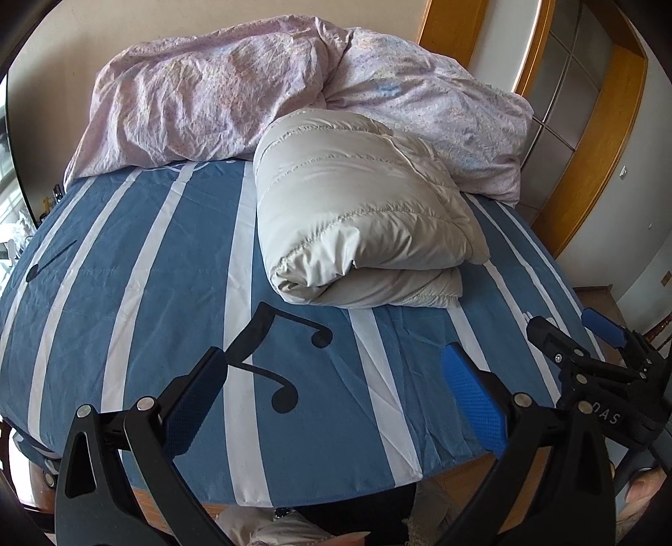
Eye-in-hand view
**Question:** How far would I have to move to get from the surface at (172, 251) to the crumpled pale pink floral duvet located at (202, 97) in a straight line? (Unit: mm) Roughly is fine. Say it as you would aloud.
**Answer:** Three hundred sixteen millimetres.

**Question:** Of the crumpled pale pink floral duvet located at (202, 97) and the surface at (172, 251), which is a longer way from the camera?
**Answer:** The crumpled pale pink floral duvet located at (202, 97).

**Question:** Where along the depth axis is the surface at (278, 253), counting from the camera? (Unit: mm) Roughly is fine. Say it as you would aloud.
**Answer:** Two hundred thirteen millimetres.

